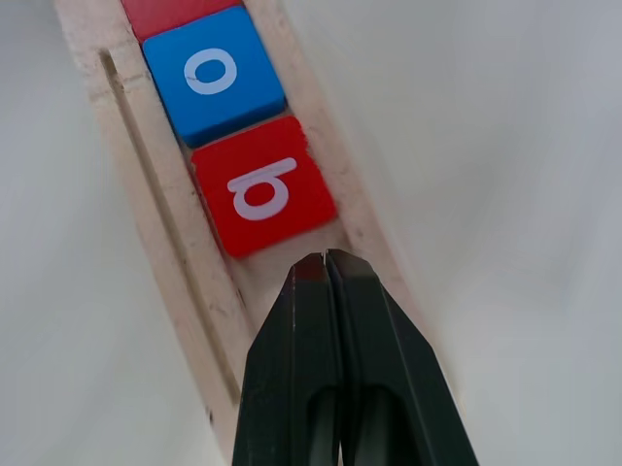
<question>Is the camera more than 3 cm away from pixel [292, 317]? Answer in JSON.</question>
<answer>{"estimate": true}</answer>
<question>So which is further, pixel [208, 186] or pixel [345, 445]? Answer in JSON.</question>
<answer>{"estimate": "pixel [208, 186]"}</answer>
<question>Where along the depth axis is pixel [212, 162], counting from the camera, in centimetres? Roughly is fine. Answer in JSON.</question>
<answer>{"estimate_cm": 10}</answer>
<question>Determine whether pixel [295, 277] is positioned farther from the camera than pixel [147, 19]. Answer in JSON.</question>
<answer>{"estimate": false}</answer>
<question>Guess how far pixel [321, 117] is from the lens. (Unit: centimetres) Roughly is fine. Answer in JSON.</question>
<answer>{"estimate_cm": 11}</answer>
